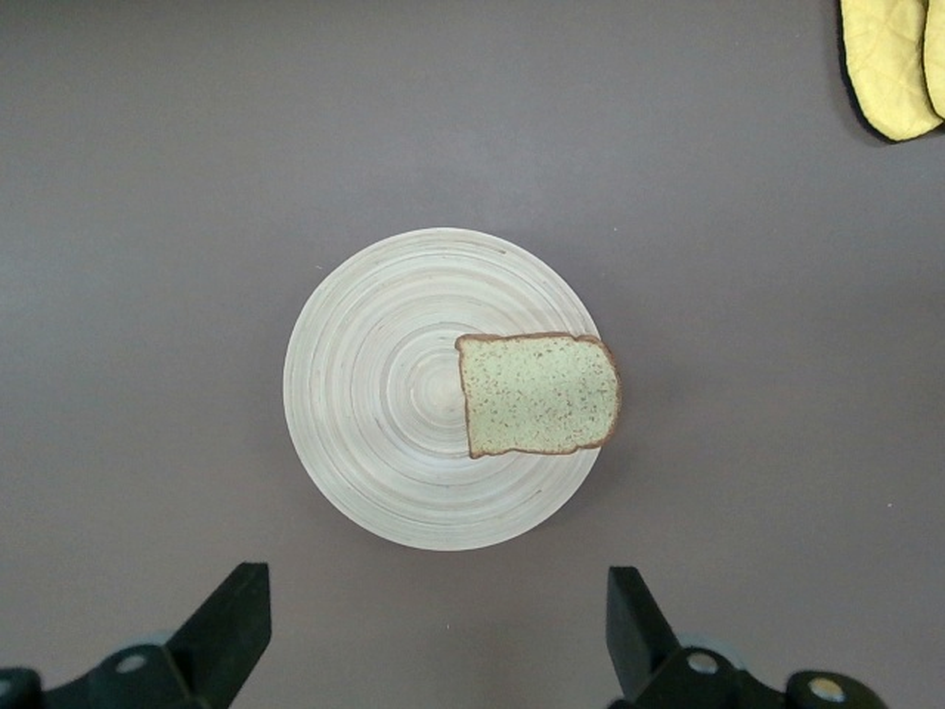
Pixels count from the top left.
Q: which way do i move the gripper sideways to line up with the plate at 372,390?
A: Left.
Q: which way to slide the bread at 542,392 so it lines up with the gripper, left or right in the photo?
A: Left.
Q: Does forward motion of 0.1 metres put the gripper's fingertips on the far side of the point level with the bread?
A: No.
